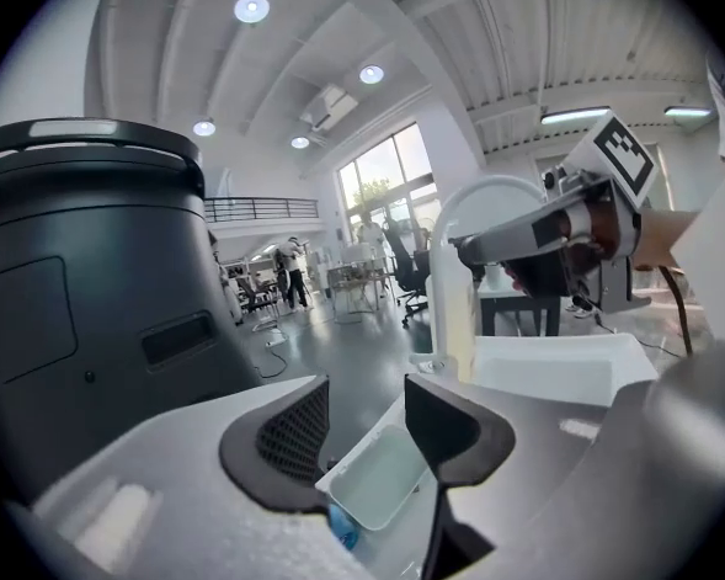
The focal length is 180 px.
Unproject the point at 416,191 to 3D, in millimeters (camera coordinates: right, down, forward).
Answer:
(1479, -2692, 4605)

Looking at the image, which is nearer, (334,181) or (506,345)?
(506,345)

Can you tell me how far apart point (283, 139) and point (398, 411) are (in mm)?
7030

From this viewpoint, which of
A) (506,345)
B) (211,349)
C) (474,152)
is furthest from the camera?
(474,152)

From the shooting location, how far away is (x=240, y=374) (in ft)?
0.980

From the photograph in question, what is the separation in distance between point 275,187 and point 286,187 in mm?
391

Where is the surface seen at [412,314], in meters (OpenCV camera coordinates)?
(0.604, 0.297, 2.171)

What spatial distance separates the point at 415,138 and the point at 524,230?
5791 millimetres

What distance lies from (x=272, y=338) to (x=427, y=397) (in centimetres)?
291.7

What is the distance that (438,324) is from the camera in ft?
0.791

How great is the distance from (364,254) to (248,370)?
2590mm

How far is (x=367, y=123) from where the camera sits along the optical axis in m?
3.958

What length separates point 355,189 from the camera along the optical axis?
5586 millimetres

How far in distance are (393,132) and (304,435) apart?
20.327 feet

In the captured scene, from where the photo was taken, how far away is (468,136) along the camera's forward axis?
2.151 meters

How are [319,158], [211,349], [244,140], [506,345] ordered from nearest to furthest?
[211,349], [506,345], [244,140], [319,158]

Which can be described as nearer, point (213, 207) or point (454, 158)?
point (454, 158)

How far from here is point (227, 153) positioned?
3771 mm

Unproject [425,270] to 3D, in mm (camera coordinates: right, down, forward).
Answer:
(748, -234, 2138)

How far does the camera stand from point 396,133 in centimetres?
428.0

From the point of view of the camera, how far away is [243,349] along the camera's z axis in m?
0.336

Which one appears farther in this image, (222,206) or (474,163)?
(222,206)

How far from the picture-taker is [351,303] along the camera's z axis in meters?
3.383
